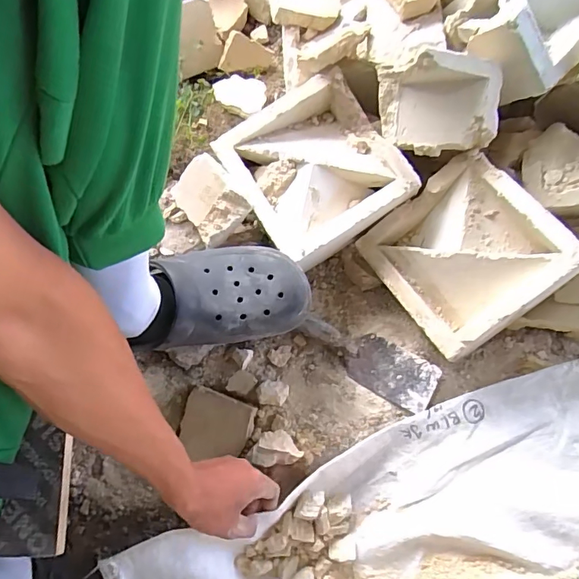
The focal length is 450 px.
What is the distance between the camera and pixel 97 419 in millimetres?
329

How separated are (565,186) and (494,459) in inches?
14.04

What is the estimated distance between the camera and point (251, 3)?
77.4cm

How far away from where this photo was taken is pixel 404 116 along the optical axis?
567 mm

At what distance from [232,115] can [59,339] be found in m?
0.52

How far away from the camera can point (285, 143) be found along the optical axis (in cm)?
62.2

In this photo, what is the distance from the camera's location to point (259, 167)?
61.1cm

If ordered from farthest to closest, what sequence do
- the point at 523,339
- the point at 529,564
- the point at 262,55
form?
the point at 262,55
the point at 523,339
the point at 529,564

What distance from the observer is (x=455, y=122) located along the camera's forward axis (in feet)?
1.80

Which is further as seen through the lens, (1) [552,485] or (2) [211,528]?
(1) [552,485]

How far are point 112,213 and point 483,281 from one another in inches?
17.39

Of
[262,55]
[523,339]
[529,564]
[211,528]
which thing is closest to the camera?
[211,528]

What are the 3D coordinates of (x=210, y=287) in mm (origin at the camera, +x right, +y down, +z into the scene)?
(-88, -2, 502)

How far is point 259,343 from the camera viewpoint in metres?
0.61

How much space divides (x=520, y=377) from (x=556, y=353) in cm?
8.1

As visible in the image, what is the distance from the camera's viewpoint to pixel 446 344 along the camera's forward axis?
548 mm

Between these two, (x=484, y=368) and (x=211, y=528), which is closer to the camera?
(x=211, y=528)

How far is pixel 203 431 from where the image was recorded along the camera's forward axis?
56.2cm

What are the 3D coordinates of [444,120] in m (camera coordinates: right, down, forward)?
(0.190, -0.207, 0.553)

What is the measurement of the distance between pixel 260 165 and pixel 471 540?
1.762 feet

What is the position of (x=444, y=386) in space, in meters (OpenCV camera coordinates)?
(0.209, 0.130, 0.609)

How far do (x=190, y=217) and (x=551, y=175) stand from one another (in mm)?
466

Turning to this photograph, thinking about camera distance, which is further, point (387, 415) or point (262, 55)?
point (262, 55)
